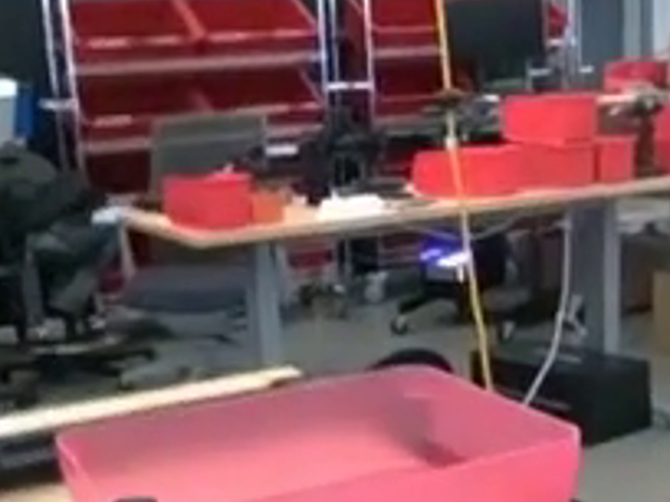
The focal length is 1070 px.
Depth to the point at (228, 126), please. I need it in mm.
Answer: 2927 mm
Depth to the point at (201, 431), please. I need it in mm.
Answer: 636 mm
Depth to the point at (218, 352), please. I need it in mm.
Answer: 3849 mm
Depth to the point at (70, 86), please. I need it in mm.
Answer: 4004 mm
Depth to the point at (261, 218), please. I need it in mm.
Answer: 2563 mm
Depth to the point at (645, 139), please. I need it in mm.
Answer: 2986 mm
